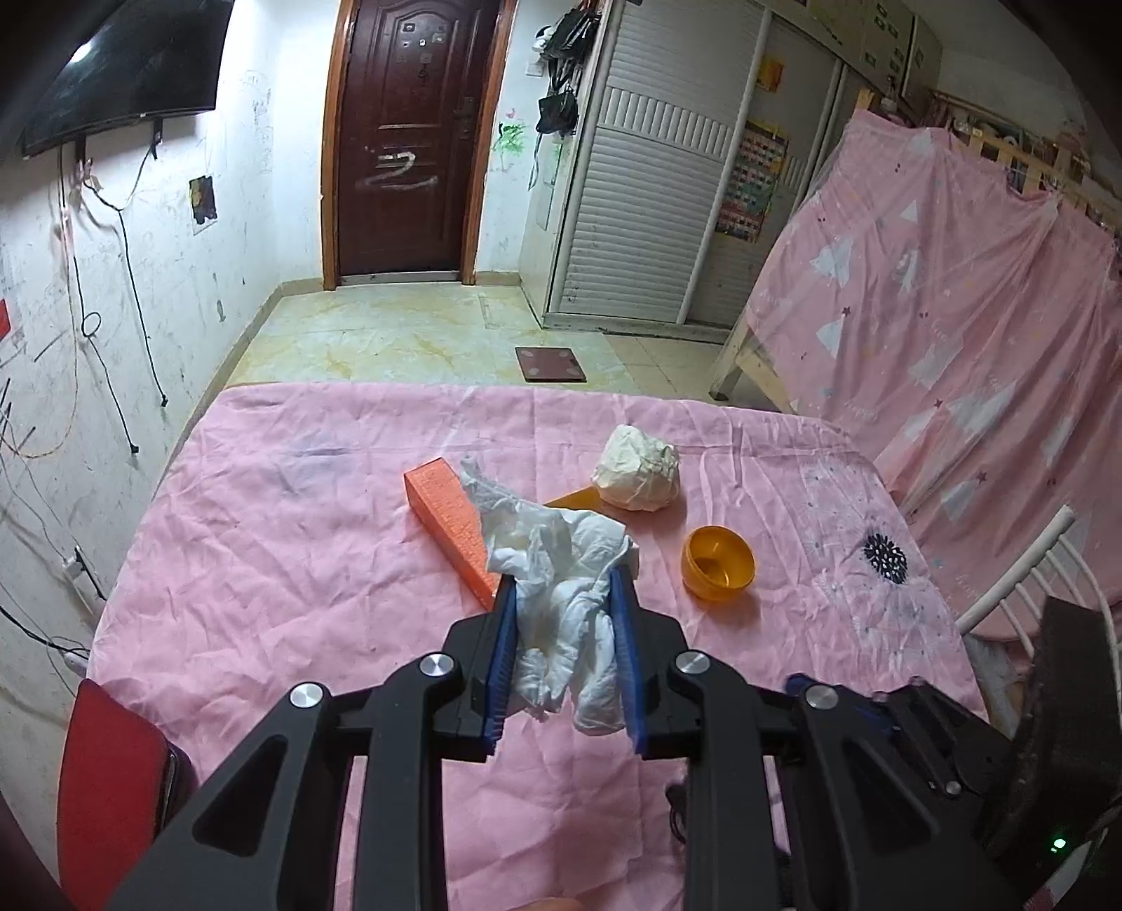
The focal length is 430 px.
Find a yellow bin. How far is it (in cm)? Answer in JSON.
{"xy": [719, 564], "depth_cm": 23.1}
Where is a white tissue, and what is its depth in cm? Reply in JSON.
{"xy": [637, 469], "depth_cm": 23.6}
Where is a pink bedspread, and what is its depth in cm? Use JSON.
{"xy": [282, 561], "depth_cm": 18.3}
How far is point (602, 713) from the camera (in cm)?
9.7
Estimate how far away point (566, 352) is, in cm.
192.7
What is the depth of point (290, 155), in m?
1.433
